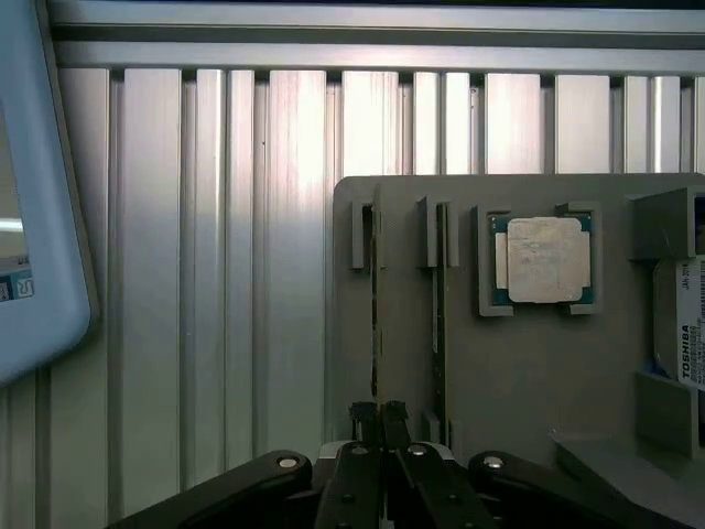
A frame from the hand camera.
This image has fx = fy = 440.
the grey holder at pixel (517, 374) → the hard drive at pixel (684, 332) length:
80 mm
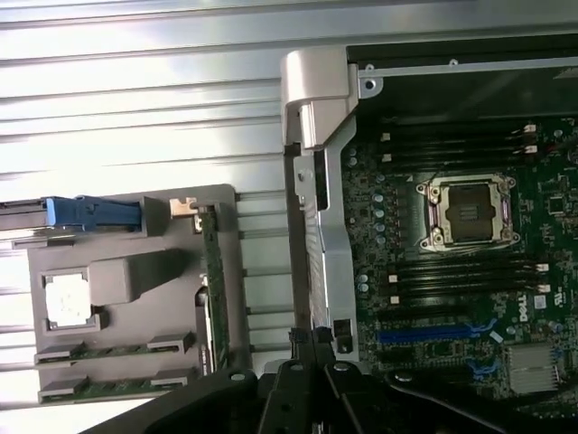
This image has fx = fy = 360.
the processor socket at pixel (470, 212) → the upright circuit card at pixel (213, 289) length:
261 mm
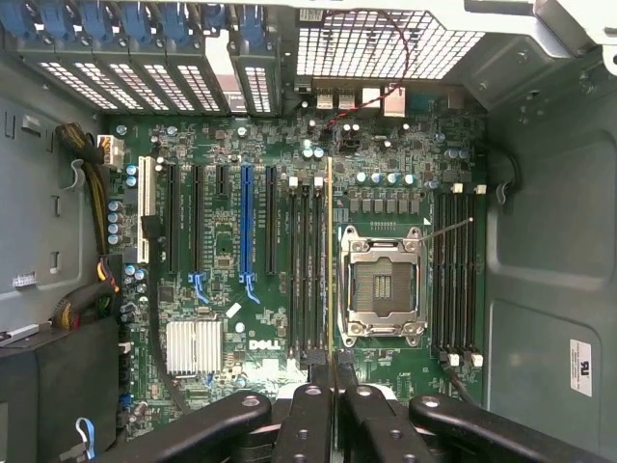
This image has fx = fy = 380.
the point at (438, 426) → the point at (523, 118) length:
262 mm
